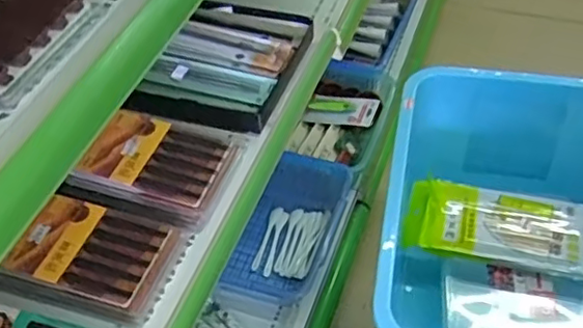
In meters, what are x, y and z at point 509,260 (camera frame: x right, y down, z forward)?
(0.325, 0.143, 0.910)

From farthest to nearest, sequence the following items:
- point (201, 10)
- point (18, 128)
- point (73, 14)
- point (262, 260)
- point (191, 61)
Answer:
1. point (262, 260)
2. point (201, 10)
3. point (191, 61)
4. point (73, 14)
5. point (18, 128)

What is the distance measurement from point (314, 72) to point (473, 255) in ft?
1.21

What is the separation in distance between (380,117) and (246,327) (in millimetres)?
559

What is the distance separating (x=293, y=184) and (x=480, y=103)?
1.265 feet

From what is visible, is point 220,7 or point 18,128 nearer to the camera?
point 18,128

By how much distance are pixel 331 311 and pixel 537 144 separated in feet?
1.67

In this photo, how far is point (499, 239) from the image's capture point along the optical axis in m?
0.92

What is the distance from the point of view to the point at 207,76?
88.2 cm

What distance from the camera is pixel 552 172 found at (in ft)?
3.50

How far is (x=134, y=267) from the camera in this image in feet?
2.21

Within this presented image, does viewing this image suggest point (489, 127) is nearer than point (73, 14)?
No

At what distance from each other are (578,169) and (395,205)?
43.7cm

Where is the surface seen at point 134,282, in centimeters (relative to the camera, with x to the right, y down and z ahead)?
(-16.5, 12.5, 66.5)

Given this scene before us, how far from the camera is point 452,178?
3.696ft

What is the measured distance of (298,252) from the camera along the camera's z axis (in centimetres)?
115.6

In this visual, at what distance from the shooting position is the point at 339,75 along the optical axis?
4.505ft

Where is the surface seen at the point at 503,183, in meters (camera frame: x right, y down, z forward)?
(0.383, 0.034, 1.109)

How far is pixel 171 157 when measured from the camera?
2.488ft

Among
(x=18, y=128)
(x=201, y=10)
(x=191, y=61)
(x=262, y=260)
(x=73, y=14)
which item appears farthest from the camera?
(x=262, y=260)

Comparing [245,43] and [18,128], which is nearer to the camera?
[18,128]

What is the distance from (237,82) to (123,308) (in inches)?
13.94

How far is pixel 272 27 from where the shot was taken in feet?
3.15
